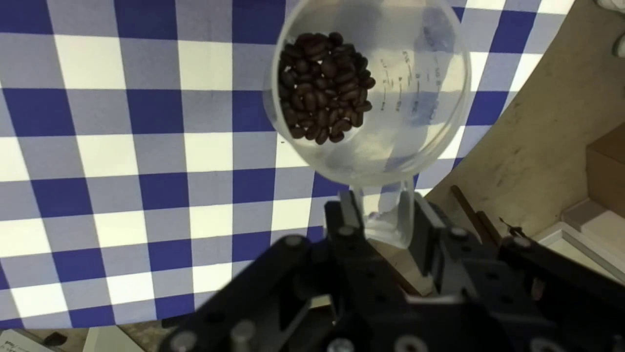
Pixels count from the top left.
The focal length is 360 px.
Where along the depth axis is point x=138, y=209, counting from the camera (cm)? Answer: 35.2 cm
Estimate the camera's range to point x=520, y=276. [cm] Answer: 11.3 cm
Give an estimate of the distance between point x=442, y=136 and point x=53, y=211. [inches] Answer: 13.6 in
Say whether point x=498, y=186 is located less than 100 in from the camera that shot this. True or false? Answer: True
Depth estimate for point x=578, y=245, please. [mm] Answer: 2044 mm
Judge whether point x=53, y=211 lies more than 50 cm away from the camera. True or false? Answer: False
